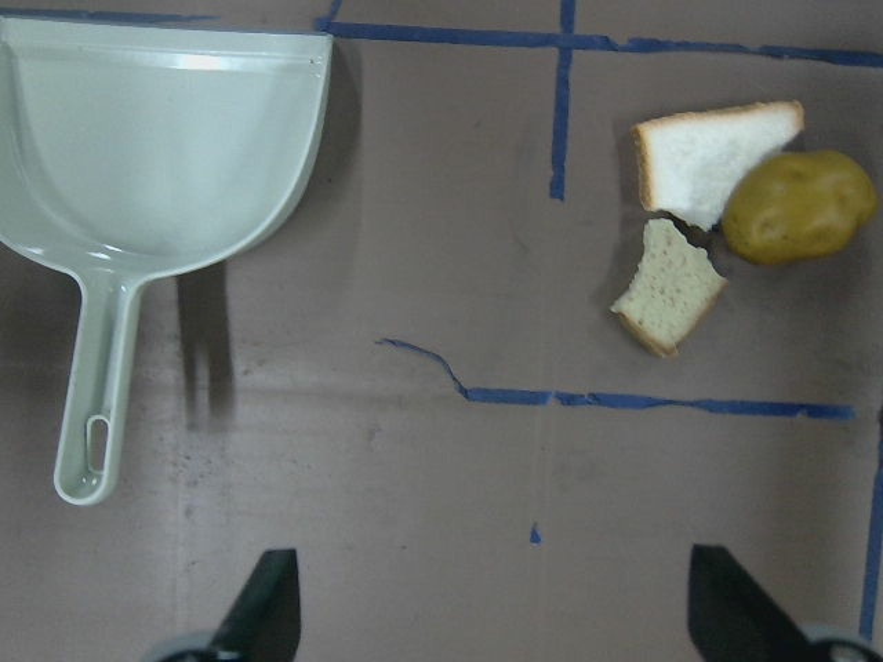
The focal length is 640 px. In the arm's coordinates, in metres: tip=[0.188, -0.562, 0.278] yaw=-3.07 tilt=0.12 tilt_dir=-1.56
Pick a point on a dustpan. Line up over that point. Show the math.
Dustpan: at (157, 145)
Where the gripper would land: (461, 417)
Offset right in the image ≈ -0.199 m
Offset up in the image ≈ 0.188 m
Image right, in the arm's axes = (cos(yaw), sin(yaw)) = (cos(-3.07), sin(-3.07)) = (-0.997, -0.072)
Image up, in the arm's axes = (-sin(yaw), cos(yaw)) = (0.072, -0.997)
Move = offset right * image right + offset up * image up = -0.199 * (-0.997, -0.072) + 0.188 * (0.072, -0.997) = (0.212, -0.173) m
New position = tip + move = (0.188, -0.562) + (0.212, -0.173) = (0.400, -0.735) m
Length of the move = sqrt(0.212^2 + (-0.173)^2) = 0.274 m
Lined up to begin with (within 0.02 m)? 0.274 >= 0.02, so no
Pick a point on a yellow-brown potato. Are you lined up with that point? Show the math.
Yellow-brown potato: at (798, 207)
Where the gripper would land: (461, 417)
Offset right in the image ≈ 0.202 m
Offset up in the image ≈ 0.129 m
Image right, in the arm's axes = (cos(yaw), sin(yaw)) = (cos(-3.07), sin(-3.07)) = (-0.997, -0.072)
Image up, in the arm's axes = (-sin(yaw), cos(yaw)) = (0.072, -0.997)
Move = offset right * image right + offset up * image up = 0.202 * (-0.997, -0.072) + 0.129 * (0.072, -0.997) = (-0.192, -0.143) m
New position = tip + move = (0.188, -0.562) + (-0.192, -0.143) = (-0.004, -0.705) m
Length of the move = sqrt((-0.192)^2 + (-0.143)^2) = 0.239 m
Lined up (within 0.02 m)? 0.239 >= 0.02, so no
